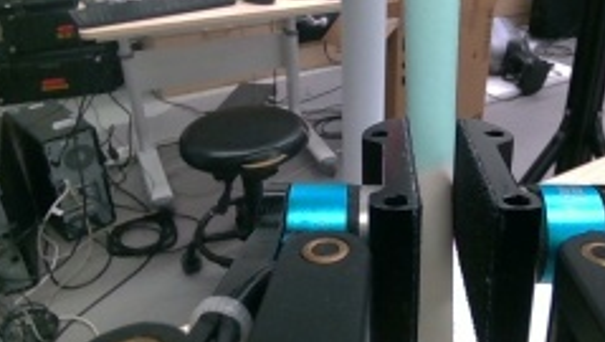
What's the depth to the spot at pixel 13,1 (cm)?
251.6
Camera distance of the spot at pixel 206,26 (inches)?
62.2
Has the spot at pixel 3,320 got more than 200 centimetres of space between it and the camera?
No
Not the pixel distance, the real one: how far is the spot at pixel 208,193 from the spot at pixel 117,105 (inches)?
36.5
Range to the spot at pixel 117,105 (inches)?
104.0
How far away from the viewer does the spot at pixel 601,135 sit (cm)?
157.0
